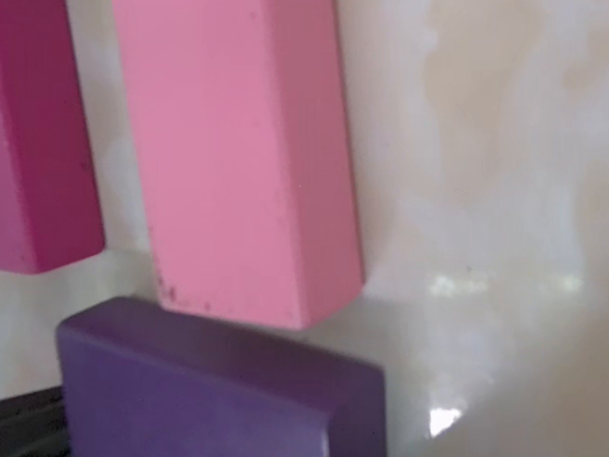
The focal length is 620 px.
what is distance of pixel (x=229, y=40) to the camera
7.9 cm or so.
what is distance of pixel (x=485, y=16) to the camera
7.3 cm or so.
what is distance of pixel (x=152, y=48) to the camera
8.8 cm or so.
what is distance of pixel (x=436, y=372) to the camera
9.0 cm or so.
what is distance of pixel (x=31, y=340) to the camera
15.9 cm or so.
